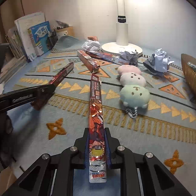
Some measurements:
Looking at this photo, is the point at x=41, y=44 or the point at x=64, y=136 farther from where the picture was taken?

the point at x=41, y=44

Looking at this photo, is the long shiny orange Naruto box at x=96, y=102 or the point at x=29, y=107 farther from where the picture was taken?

the point at x=29, y=107

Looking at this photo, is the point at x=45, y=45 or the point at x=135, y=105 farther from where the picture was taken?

the point at x=45, y=45

